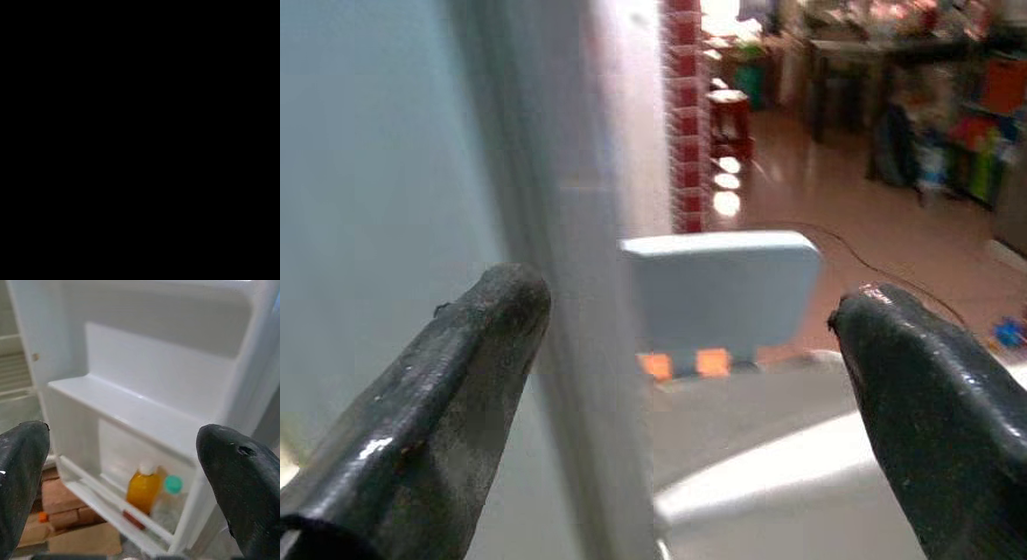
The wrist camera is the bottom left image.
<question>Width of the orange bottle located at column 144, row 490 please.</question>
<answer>62 millimeters</answer>
